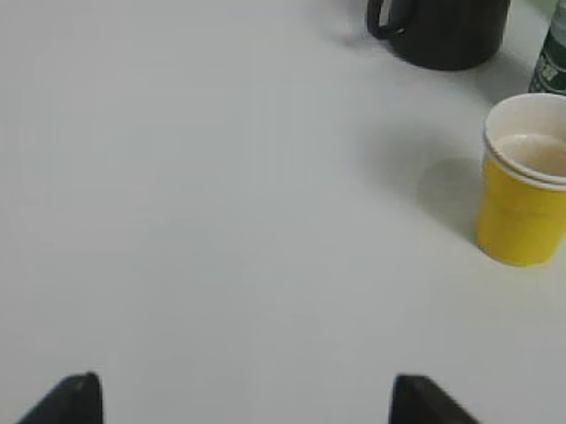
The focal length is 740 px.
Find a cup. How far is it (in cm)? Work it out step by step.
Location: (554, 149)
Endpoints: (544, 261), (558, 95)
Span in pixels = sqrt((558 - 544)**2 + (261 - 95)**2) = 167 px
Actual span ~ 9.7 cm
Depth = focal length * actual span / span in pixels = 740 * 9.7 / 167 = 43.0 cm
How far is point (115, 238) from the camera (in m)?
0.466
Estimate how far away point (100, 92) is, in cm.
57.3
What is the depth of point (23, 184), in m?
0.503
